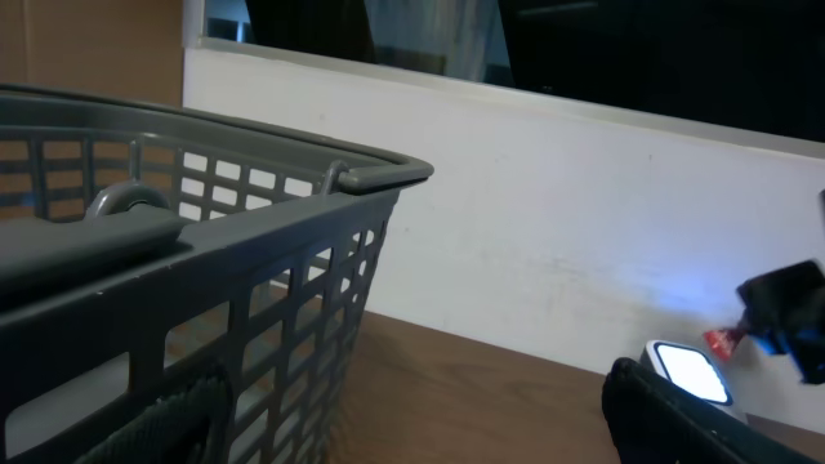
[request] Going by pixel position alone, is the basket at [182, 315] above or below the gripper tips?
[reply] above
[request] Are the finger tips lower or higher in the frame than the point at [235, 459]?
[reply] higher
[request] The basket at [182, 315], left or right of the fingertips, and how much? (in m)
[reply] 0.048 to the left
